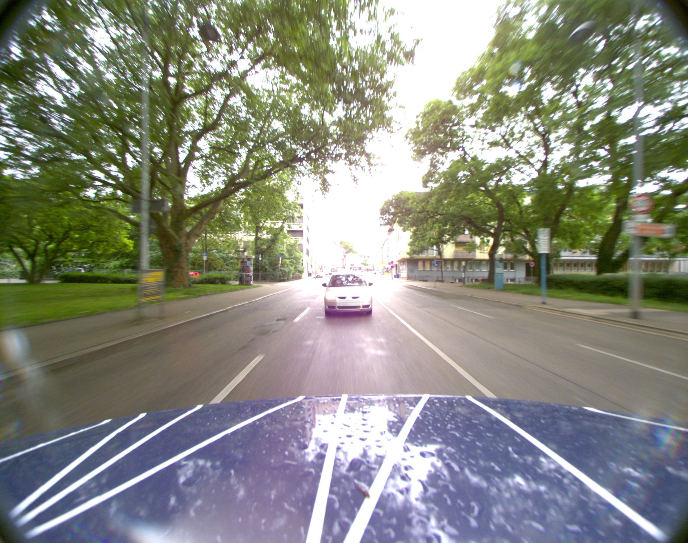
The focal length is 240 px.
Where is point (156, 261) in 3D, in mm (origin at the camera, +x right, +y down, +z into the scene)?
(-28600, -1955, 36509)

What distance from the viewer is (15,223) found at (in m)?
13.8

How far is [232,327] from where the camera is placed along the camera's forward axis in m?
7.47

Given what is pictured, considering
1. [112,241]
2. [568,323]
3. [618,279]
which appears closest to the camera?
[568,323]

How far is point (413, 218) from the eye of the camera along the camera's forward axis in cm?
2372

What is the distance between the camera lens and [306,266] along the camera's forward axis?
57.9m

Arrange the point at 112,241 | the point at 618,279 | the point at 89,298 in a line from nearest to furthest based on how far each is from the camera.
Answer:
the point at 89,298
the point at 618,279
the point at 112,241

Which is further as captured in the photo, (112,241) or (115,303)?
(112,241)

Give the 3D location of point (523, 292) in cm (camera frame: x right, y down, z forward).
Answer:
(1159, 120, 1568)

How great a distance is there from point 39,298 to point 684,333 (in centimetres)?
2338

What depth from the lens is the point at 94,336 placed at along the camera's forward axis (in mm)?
5933

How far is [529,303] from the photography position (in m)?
11.7

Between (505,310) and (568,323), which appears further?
(505,310)

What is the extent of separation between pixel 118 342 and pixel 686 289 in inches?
800

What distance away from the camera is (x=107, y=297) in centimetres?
1166

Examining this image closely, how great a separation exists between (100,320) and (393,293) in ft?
48.5

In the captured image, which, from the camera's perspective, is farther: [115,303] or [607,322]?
[115,303]

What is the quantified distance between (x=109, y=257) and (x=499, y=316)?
49.8m

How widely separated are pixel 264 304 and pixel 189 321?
4692mm

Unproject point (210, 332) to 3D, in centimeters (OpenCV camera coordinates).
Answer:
(-384, 167, 691)

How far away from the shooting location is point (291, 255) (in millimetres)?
39494

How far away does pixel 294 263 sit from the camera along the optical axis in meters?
42.8

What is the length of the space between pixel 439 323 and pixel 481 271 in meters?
41.5
